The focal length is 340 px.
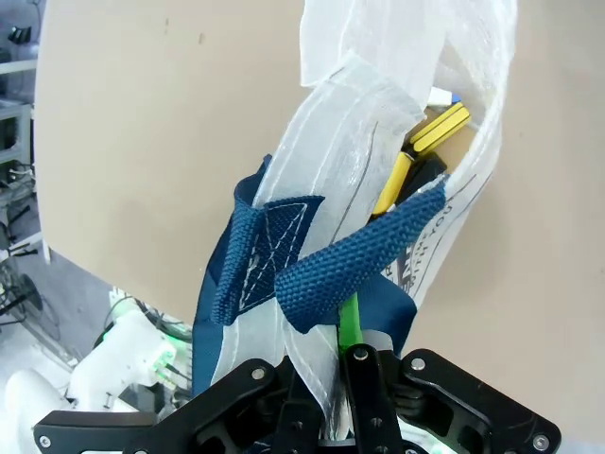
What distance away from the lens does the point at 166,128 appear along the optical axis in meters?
0.392

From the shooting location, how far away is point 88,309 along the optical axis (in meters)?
2.069

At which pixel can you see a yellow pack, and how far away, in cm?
(425,141), 30.3 cm

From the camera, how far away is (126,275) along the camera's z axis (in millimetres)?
514

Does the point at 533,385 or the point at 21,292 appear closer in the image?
the point at 533,385

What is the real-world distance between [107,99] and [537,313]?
2.084 feet

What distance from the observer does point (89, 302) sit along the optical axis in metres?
2.028

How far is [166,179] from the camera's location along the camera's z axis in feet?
1.375

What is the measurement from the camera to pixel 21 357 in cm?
233.4

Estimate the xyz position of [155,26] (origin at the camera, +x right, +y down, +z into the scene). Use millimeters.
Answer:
(-186, -261, 346)

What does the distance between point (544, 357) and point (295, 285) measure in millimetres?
442

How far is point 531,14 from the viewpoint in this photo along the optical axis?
230mm

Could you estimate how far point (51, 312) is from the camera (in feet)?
7.701

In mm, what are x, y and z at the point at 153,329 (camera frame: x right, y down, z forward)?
(-356, 226, 739)

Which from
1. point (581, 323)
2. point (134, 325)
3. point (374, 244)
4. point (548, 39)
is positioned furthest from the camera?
point (134, 325)

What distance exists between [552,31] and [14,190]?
2.524 metres

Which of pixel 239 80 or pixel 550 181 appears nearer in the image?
pixel 550 181
